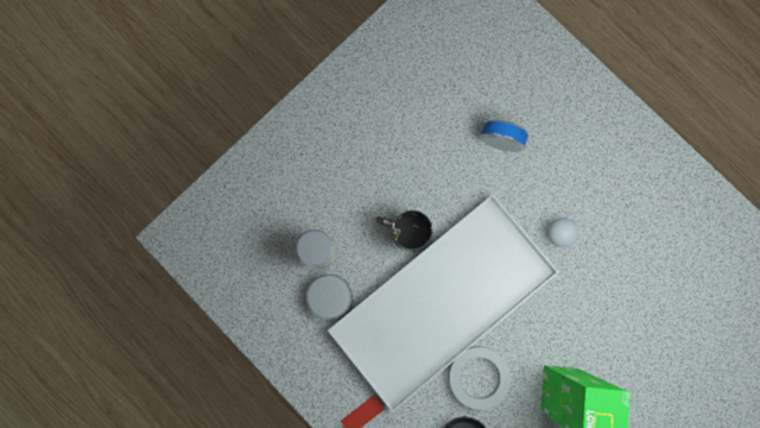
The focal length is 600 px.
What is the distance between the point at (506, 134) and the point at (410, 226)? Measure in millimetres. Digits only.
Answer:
249
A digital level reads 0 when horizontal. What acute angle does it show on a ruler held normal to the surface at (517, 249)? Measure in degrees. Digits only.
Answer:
90
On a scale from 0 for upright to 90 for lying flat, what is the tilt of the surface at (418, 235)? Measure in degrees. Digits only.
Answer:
89
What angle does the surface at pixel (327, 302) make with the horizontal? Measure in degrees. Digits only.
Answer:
0
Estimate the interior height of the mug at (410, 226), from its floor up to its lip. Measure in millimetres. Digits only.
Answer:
89
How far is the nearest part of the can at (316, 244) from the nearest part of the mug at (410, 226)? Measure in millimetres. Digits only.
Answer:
84
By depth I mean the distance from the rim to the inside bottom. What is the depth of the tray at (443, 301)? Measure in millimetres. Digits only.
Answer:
31
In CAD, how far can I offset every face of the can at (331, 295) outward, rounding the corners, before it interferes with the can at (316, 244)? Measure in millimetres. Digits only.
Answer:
12
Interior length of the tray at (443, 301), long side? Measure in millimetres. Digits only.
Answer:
396
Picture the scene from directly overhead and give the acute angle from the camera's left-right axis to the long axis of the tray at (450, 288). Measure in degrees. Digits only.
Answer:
39
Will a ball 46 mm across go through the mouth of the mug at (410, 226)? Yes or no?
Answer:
Yes.
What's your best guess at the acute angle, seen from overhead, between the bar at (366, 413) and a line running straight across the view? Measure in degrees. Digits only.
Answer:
37
